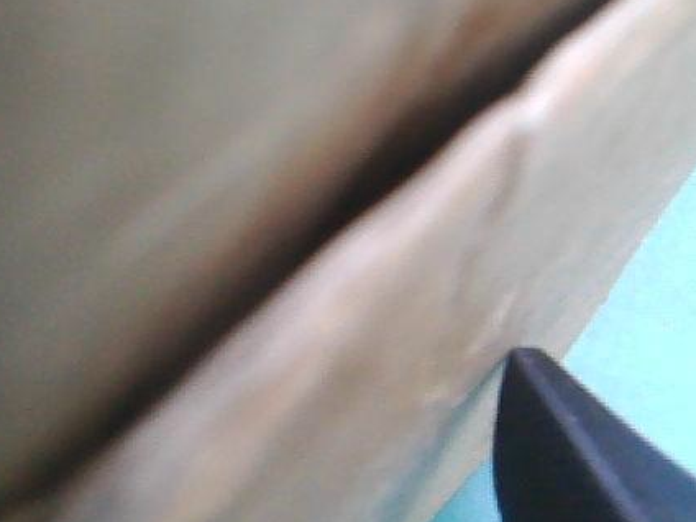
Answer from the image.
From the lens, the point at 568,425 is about 97 millimetres away.
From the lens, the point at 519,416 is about 111 millimetres away.
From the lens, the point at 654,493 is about 84 millimetres away.
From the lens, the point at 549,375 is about 110 millimetres away.
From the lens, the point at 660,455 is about 93 millimetres away.
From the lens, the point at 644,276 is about 232 millimetres away.
